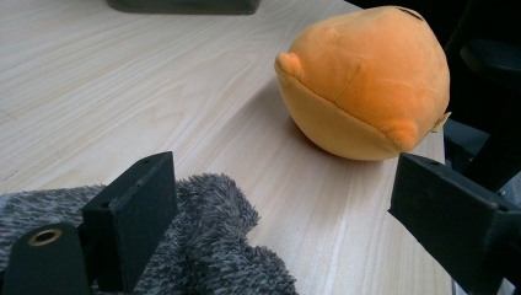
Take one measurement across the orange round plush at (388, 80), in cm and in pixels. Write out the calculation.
Physical span ≈ 11.7 cm
Edge pixels: (285, 105), (447, 67)
Span in pixels = √((447 - 285)² + (105 - 67)²) = 166 px
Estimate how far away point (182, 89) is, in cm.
24.5
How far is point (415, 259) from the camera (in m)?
0.188
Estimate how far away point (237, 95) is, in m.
0.258
